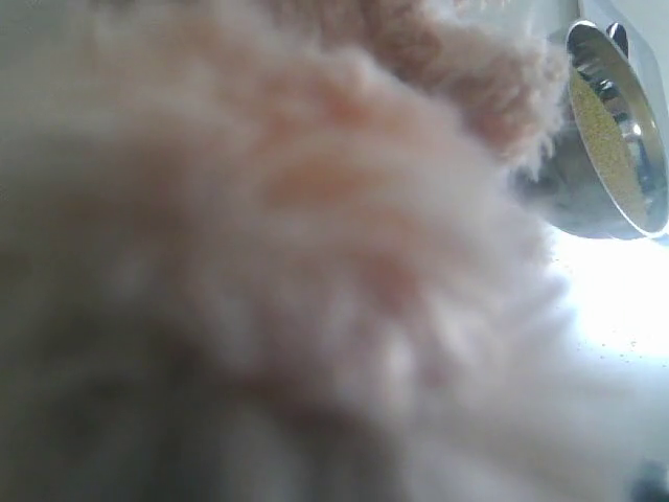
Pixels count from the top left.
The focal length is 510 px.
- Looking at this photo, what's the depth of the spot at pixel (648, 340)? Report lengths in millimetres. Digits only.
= 410
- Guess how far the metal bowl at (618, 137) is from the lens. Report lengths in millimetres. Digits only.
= 377
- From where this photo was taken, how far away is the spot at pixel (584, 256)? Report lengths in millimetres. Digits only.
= 370
